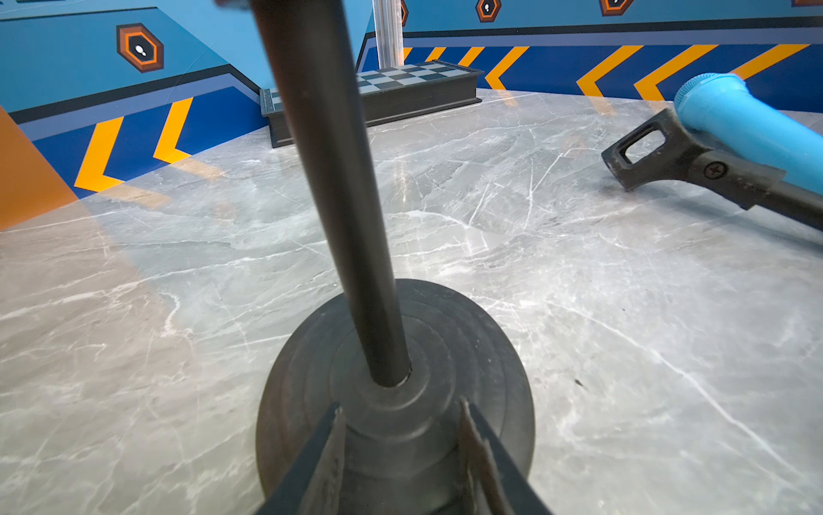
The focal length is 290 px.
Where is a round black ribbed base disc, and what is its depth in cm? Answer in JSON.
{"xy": [401, 421], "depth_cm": 9.8}
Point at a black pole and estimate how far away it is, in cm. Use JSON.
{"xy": [304, 34], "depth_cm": 4.4}
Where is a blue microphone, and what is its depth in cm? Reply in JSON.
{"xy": [716, 104], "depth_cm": 27.4}
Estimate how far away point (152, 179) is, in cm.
33.2
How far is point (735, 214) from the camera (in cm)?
20.5
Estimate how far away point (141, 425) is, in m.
0.129
